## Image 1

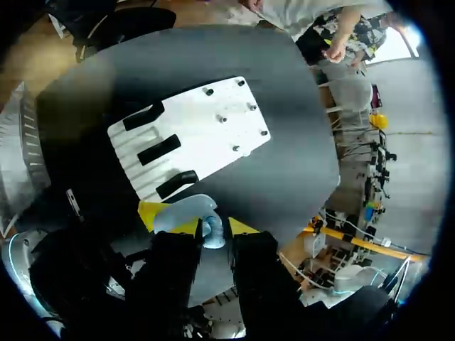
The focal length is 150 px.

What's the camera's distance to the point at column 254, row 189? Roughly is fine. 13 inches.
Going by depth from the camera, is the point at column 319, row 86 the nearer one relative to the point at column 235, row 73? No.
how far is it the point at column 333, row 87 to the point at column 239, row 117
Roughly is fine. 107 inches.
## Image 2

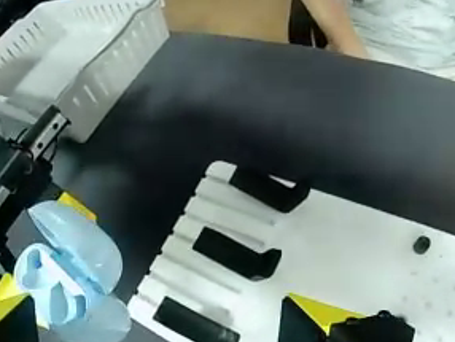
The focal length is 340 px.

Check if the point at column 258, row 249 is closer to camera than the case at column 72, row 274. No.
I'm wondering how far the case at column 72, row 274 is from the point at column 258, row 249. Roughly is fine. 7 inches.
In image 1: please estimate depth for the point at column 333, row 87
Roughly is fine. 69 inches.
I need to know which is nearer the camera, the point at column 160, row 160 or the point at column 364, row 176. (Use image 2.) The point at column 364, row 176.
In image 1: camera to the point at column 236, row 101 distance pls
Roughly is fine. 11 inches.
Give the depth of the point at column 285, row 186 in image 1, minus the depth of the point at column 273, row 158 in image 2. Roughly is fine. 2 inches.
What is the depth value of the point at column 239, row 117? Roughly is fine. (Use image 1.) 12 inches.
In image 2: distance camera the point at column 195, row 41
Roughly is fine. 18 inches.
